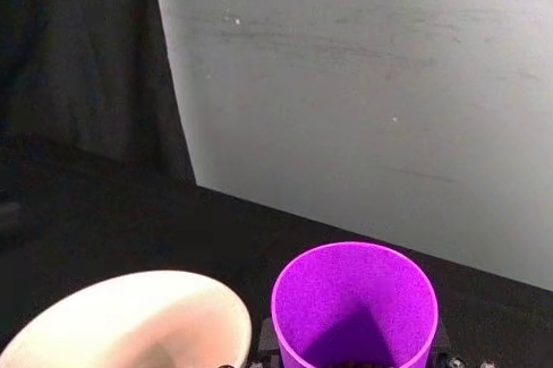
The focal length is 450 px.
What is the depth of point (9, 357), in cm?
24.0
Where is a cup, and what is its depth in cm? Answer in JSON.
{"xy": [355, 332], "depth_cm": 16.9}
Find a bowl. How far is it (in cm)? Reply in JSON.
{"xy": [117, 351], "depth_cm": 30.0}
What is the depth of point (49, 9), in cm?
77.0
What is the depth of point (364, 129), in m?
0.779
